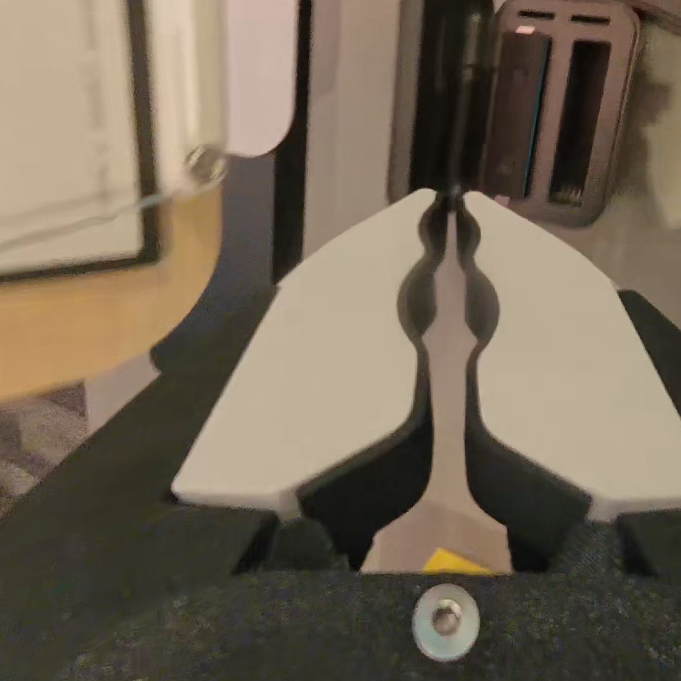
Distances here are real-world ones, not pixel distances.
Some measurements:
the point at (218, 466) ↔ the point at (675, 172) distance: 20.5 cm
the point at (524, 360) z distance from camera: 7.9 cm
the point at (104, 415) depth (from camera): 46.2 cm
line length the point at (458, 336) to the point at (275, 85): 15.5 cm
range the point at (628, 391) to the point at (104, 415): 43.9 cm
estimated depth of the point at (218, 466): 7.4 cm
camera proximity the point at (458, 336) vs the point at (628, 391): the point at (628, 391)
